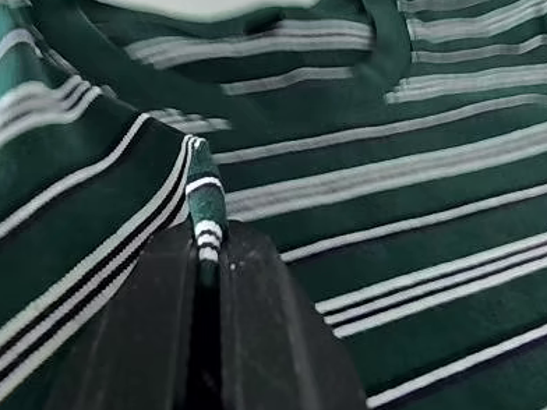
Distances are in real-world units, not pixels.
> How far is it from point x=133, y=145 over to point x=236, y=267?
Approximately 2.1 inches.
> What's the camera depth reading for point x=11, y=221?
Looks like 3.3 inches.
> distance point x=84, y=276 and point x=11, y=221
It's about 0.8 inches.
